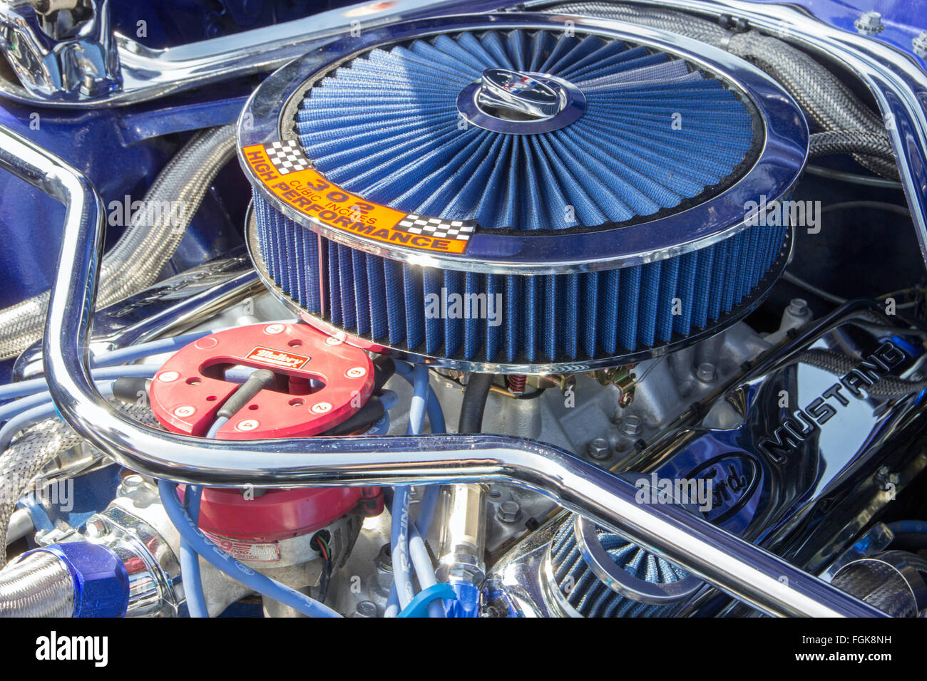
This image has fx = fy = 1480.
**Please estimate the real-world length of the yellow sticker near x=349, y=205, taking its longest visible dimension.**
14.4 centimetres.

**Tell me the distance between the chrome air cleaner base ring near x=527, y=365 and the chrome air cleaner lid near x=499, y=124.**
16.6 centimetres.

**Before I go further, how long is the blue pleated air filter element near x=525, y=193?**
33.1 centimetres.

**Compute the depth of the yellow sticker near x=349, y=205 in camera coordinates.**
89.8 centimetres.

